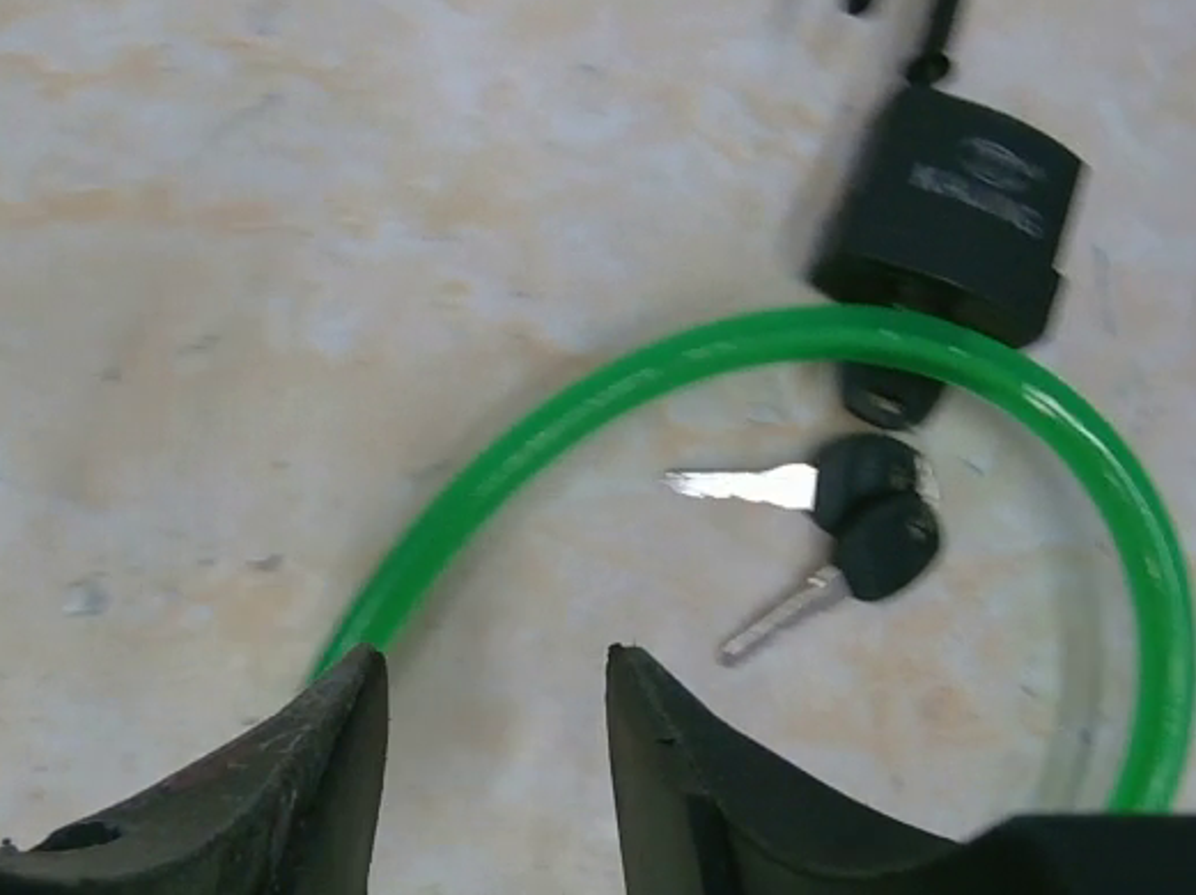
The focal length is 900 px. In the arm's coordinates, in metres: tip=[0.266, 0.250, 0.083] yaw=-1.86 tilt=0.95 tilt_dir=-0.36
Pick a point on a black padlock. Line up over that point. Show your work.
Black padlock: at (946, 228)
Going straight down, the gripper lands at: (477, 643)
Gap right in the image ~ 0.107 m
Gap up in the image ~ 0.097 m
Image right, in the arm's axes = (cos(yaw), sin(yaw)) = (cos(-1.86), sin(-1.86)) = (-0.285, -0.958)
Image up, in the arm's axes = (-sin(yaw), cos(yaw)) = (0.958, -0.285)
Move = gap right * image right + gap up * image up = 0.107 * (-0.285, -0.958) + 0.097 * (0.958, -0.285) = (0.062, -0.130) m
Target = tip + move = (0.266, 0.250) + (0.062, -0.130) = (0.328, 0.120) m
Distance to move = sqrt(0.062**2 + (-0.130)**2) = 0.144 m
Lined up before the move (within 0.02 m)? 0.144 >= 0.02, so no
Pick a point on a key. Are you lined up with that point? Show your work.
Key: at (884, 549)
Going straight down, the gripper lands at: (477, 643)
Gap right in the image ~ 0.099 m
Gap up in the image ~ 0.023 m
Image right, in the arm's axes = (cos(yaw), sin(yaw)) = (cos(-1.86), sin(-1.86)) = (-0.285, -0.958)
Image up, in the arm's axes = (-sin(yaw), cos(yaw)) = (0.958, -0.285)
Move = gap right * image right + gap up * image up = 0.099 * (-0.285, -0.958) + 0.023 * (0.958, -0.285) = (-0.006, -0.101) m
Target = tip + move = (0.266, 0.250) + (-0.006, -0.101) = (0.260, 0.149) m
Distance to move = sqrt((-0.006)**2 + (-0.101)**2) = 0.101 m
Lined up (within 0.02 m)? 0.101 >= 0.02, so no
